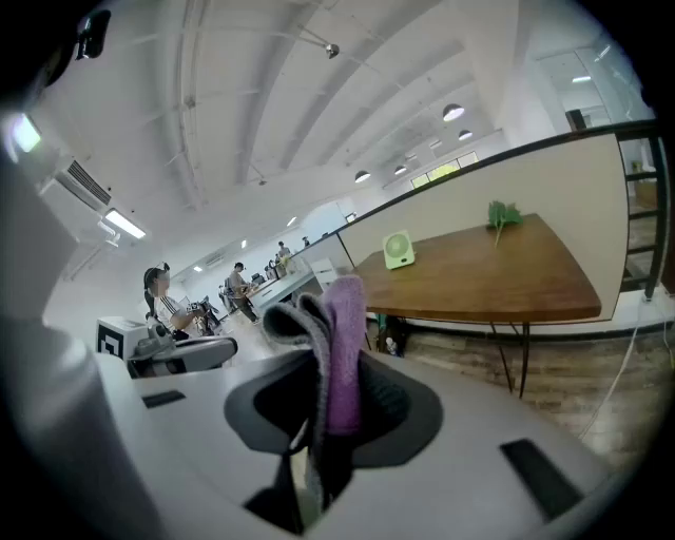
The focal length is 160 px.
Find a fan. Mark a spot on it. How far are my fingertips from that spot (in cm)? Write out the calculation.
Where the fingertips would meet: at (329, 344), depth ≈ 10.7 cm
Fan: at (397, 246), depth ≈ 69.1 cm
Ahead = object depth − fingertip depth = 69.1 − 10.7 = 58.4 cm
Right of the fingertips ≈ 26.8 cm
Down from the fingertips ≈ -16.1 cm
Distance = √(ahead² + right² + down²) = √(58.4² + 26.8² + (-16.1)²) = 66.2 cm
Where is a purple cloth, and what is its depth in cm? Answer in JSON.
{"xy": [343, 299], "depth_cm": 11.1}
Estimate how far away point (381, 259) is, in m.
0.921
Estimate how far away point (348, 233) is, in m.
1.272
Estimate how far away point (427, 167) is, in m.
4.688
